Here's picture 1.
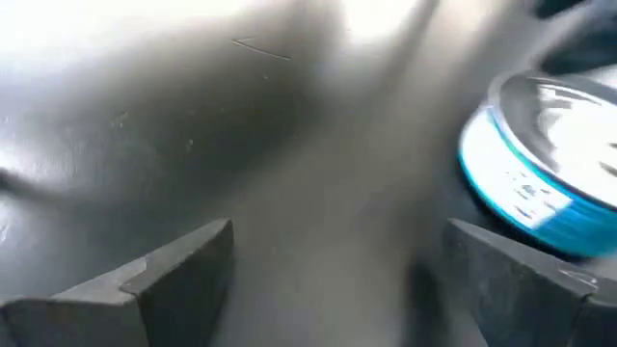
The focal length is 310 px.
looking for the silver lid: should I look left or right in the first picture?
Right
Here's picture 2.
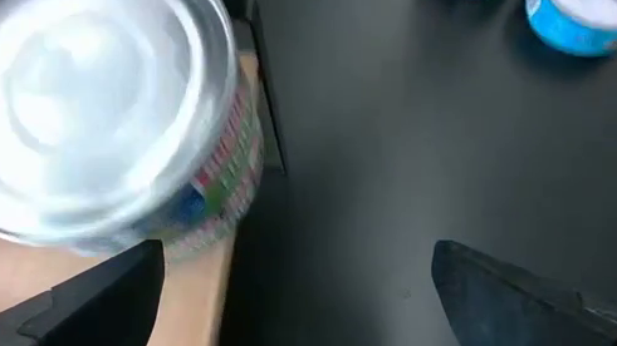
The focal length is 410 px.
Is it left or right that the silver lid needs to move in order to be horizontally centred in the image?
Right
